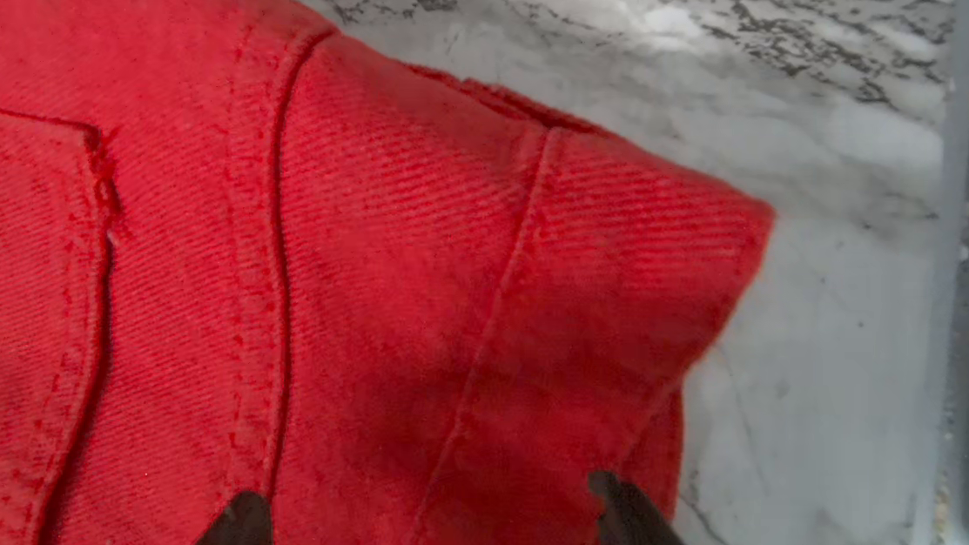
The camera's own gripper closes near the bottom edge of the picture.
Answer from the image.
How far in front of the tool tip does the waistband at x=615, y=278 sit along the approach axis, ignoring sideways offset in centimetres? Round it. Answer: 1 cm.
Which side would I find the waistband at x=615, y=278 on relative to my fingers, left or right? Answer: Right.
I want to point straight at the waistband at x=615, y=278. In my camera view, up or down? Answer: Up.
